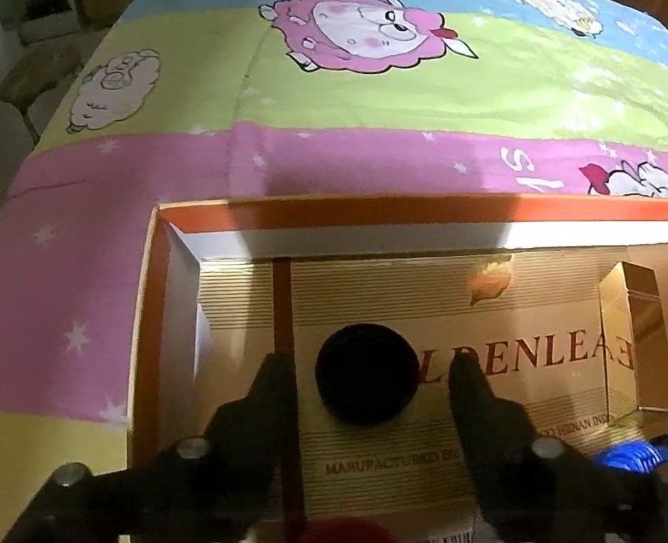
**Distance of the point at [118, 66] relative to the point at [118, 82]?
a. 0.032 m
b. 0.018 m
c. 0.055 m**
b. 0.018 m

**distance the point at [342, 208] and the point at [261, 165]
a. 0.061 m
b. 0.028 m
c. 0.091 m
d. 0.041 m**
a. 0.061 m

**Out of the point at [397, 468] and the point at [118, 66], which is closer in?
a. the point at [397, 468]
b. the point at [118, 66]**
a. the point at [397, 468]

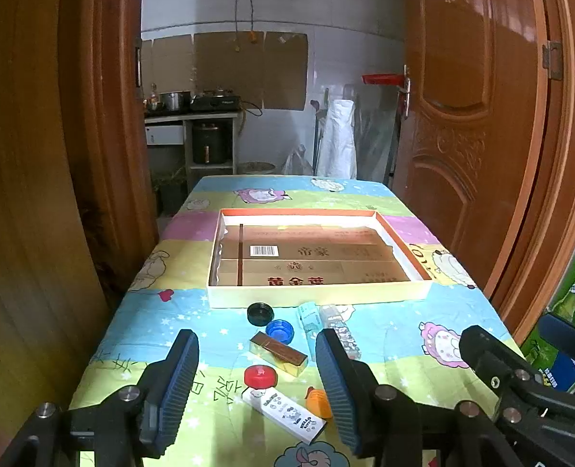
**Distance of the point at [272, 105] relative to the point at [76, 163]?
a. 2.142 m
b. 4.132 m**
a. 2.142 m

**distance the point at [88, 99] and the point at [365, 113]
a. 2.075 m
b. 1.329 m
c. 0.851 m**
a. 2.075 m

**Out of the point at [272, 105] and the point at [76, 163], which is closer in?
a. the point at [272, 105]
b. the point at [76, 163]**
b. the point at [76, 163]

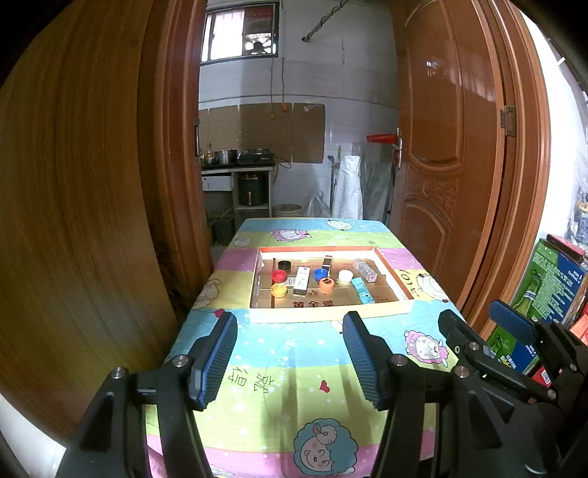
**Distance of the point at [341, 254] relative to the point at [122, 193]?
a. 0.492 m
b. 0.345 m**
a. 0.492 m

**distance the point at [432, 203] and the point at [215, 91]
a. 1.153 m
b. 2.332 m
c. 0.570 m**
b. 2.332 m

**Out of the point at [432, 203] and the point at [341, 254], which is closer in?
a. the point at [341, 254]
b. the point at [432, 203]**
a. the point at [341, 254]

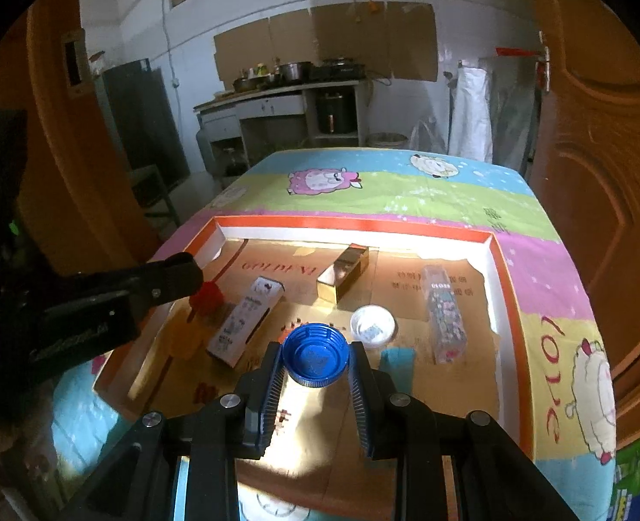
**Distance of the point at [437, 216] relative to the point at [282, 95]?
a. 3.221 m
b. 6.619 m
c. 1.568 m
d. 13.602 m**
c. 1.568 m

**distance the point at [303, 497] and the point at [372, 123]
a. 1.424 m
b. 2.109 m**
b. 2.109 m

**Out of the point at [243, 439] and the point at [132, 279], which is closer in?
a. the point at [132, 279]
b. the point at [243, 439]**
b. the point at [243, 439]

